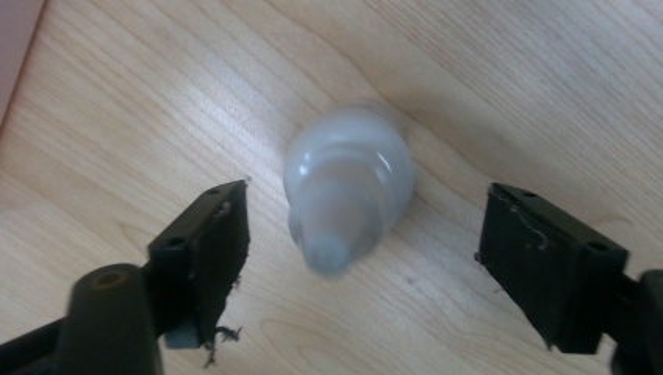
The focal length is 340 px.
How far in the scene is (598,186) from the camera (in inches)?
4.77

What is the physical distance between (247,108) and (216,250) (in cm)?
6.5

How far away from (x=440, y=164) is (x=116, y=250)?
145 mm

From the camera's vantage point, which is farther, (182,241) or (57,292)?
(57,292)

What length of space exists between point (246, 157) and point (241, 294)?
0.064 meters

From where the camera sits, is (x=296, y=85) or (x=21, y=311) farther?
(x=21, y=311)

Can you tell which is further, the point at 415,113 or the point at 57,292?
the point at 57,292

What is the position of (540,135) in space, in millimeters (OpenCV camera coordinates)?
(73, -18, 118)

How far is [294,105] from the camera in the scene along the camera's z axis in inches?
4.88

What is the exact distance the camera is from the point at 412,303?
0.145m

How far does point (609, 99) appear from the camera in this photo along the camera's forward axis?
11.2cm

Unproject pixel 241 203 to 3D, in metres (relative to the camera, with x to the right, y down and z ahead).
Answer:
(-0.025, 0.005, 0.097)

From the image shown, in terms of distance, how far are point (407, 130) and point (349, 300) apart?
7.7cm

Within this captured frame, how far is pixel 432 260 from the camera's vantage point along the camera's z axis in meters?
0.138

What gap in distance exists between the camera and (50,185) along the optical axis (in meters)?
0.146

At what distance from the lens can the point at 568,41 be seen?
10.8 cm

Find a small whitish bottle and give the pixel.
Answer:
(347, 196)

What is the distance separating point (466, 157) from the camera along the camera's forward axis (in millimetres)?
123
